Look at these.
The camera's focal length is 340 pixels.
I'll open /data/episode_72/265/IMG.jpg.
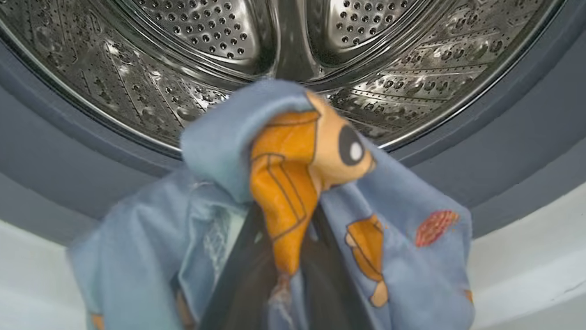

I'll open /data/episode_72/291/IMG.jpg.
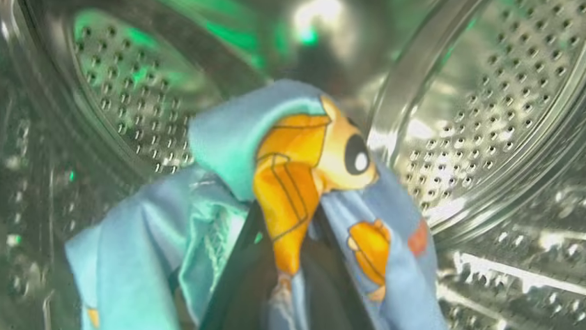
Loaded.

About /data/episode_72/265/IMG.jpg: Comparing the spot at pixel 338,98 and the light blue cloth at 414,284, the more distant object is the spot at pixel 338,98.
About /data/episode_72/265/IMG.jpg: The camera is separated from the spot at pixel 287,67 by 49.9 cm.
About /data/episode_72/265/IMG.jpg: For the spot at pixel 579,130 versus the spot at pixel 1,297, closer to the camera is the spot at pixel 579,130.
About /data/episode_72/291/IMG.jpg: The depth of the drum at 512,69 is 28.4 cm.
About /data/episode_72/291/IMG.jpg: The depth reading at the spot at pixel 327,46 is 28.0 cm.
